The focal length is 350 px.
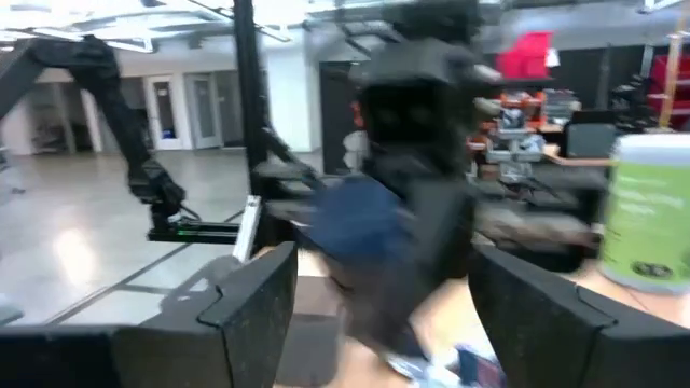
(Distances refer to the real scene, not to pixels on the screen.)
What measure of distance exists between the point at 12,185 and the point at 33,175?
262 millimetres

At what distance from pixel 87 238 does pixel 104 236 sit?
0.431 feet

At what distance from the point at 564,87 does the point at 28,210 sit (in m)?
6.554

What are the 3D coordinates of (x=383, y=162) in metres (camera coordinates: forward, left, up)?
(0.190, -0.020, 0.019)

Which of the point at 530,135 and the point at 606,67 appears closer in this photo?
the point at 530,135

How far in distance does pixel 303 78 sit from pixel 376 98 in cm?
465.3

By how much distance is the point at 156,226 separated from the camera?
2.469 feet

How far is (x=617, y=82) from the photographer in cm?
402.7

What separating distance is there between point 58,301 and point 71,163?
11.571 ft

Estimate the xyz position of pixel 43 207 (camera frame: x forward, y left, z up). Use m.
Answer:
(4.162, 3.653, -0.132)

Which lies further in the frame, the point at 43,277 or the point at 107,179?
the point at 107,179

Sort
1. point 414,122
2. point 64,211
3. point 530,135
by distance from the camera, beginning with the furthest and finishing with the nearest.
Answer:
point 64,211, point 530,135, point 414,122

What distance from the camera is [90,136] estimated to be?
186.15 inches

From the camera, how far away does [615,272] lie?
1.684 feet

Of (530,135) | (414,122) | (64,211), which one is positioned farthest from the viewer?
(64,211)

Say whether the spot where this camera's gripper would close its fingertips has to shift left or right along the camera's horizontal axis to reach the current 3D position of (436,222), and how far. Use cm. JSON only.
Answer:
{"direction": "right", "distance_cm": 2.8}

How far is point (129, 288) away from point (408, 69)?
2.682 m

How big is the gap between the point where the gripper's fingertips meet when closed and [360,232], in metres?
0.043

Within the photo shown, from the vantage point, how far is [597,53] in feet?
13.177

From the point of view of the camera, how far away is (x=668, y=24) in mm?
3796

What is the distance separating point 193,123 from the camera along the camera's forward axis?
486.8 centimetres

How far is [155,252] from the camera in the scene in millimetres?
2843

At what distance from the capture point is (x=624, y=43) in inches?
155.16

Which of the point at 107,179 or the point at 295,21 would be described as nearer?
the point at 295,21

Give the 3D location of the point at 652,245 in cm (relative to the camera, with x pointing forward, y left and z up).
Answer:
(47.3, -42.2, -6.7)

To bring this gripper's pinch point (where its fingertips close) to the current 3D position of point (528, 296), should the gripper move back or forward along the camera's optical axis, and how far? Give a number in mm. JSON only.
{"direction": "back", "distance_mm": 35}

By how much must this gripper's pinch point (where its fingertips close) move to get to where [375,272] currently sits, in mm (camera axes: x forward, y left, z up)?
(31, -2, -12)
